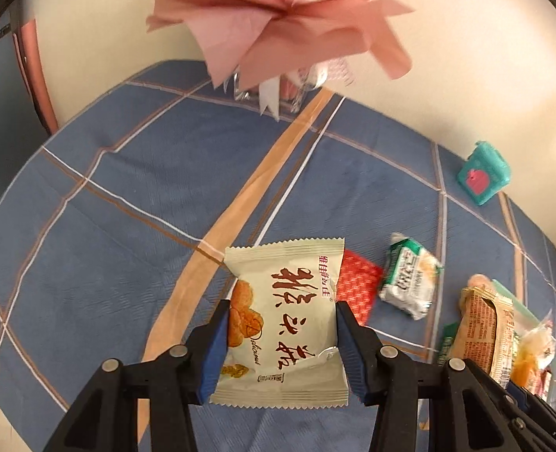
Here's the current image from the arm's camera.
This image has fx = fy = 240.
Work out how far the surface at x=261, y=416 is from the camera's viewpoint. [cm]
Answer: The camera is 14 cm from the surface at x=261, y=416.
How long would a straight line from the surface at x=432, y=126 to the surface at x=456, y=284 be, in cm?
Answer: Roughly 32 cm.
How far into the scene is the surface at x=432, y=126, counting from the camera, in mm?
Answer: 371 mm or so.
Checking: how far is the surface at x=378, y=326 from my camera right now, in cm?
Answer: It's about 19 cm away.
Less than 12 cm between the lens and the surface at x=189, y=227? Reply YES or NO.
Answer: NO.
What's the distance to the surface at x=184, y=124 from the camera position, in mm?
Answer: The camera is 297 mm from the surface at x=184, y=124.
